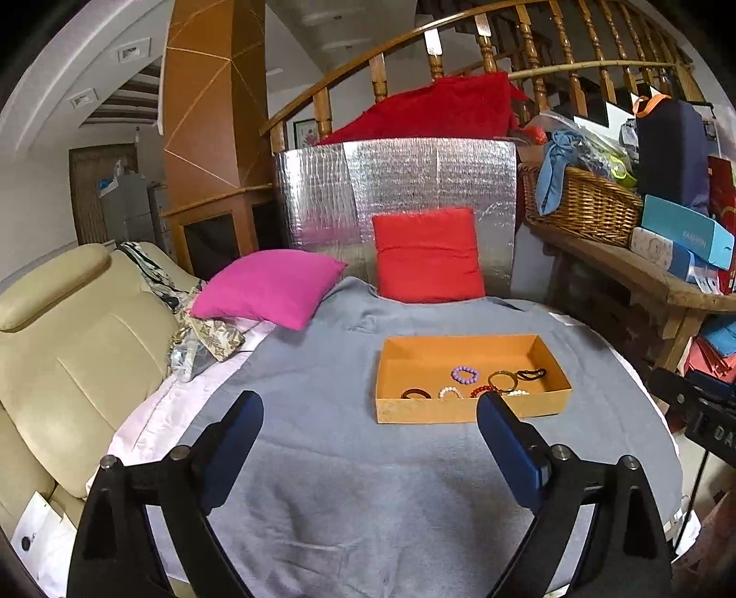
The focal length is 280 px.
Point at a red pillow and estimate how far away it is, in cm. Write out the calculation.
Location: (428, 255)
Edge pixels: (376, 261), (478, 252)
Apparent span = √((478 − 376)² + (261 − 252)²) = 102 px
True span ≈ 39.7 cm
Distance = focal length × true span / apparent span = 280 × 39.7 / 102 = 109.0 cm
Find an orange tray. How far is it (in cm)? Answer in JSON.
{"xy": [463, 411], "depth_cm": 44.3}
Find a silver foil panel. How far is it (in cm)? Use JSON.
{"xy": [395, 184], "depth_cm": 104.3}
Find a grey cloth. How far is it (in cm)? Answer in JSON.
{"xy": [331, 482], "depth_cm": 37.9}
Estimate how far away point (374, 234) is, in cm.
115.6
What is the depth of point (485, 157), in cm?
92.5
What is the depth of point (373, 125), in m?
0.94
